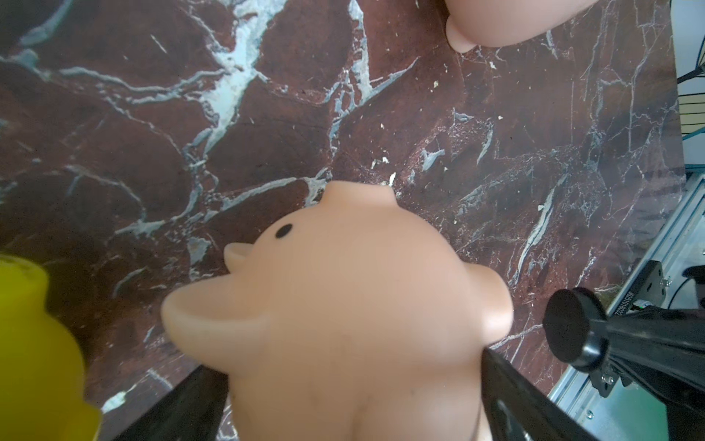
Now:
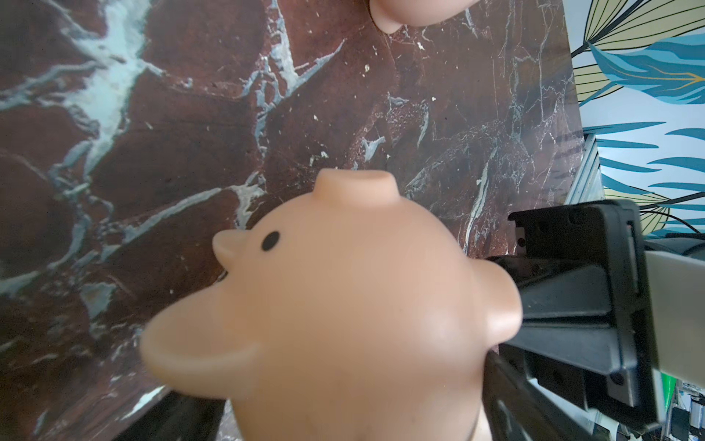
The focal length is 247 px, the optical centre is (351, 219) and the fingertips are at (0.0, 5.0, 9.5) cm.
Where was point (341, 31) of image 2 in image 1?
[416, 49]
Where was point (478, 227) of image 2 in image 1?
[534, 255]
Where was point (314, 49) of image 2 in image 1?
[390, 65]
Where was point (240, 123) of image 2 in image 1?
[319, 125]
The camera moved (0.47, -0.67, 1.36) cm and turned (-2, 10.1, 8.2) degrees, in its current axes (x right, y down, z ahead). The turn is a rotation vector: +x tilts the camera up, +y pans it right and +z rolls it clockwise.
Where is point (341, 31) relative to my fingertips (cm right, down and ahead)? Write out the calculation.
Same point in image 1: (416, 49)
Lens distortion: small
Corrected for the turn = (416, 49) rotated by (2, -10.1, -8.2) degrees = (347, 35)
Parallax in x = 347 - 341 = 6 px, too small to triangulate
Estimated depth ~ 16.3 cm
Right of the camera ~ -0.6 cm
Down from the camera ~ -11.6 cm
From the fingertips = (right, down, depth) - fingertips = (-0.6, -11.6, 16.3) - (0.0, 5.0, 9.5) = (-0.6, -16.6, 6.8) cm
Between the fingers? no
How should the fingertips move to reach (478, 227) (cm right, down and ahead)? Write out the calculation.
Same point in image 1: (534, 255)
Lens distortion: small
Corrected for the turn = (534, 255) rotated by (2, -10.1, -8.2) degrees = (476, 222)
Parallax in y = 222 - 227 = -5 px, too small to triangulate
Estimated depth ~ 27.1 cm
Right of the camera = (x - centre x) * depth / focal length = (478 - 351) * 27.1 / 247 = 13.9 cm
Down from the camera = (y - centre y) * depth / focal length = (227 - 219) * 27.1 / 247 = 0.9 cm
From the fingertips = (right, down, depth) - fingertips = (13.9, 0.9, 27.1) - (0.0, 5.0, 9.5) = (13.9, -4.1, 17.6) cm
Between the fingers? no
